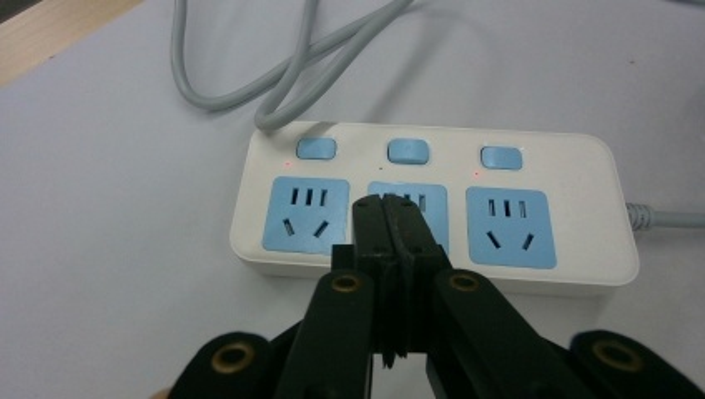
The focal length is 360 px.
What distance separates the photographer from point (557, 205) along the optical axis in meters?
0.153

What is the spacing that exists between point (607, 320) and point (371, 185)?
0.403ft

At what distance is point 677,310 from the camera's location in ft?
0.532

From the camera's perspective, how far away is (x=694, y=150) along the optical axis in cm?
19.5

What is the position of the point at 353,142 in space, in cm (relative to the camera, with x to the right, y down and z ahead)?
(0.0, -2.7, 17.0)

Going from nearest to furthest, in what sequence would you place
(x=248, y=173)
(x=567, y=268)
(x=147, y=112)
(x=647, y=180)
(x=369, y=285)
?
(x=369, y=285), (x=567, y=268), (x=248, y=173), (x=647, y=180), (x=147, y=112)

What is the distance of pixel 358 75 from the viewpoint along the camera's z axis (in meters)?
0.227

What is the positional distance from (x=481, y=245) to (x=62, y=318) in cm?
19.5

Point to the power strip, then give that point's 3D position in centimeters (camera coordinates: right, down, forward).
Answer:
[433,203], at (3.5, 0.2, 15.6)

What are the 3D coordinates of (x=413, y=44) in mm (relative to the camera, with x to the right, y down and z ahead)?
(40, -102, 236)

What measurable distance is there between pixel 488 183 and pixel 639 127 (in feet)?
0.381

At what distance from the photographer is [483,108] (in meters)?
0.212

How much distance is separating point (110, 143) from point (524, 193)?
0.223 m

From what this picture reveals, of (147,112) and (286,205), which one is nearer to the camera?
(286,205)

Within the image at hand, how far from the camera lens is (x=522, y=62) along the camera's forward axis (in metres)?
0.225

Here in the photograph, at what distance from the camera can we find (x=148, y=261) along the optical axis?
179mm

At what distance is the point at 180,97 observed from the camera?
0.220 m

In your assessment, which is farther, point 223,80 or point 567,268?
point 223,80
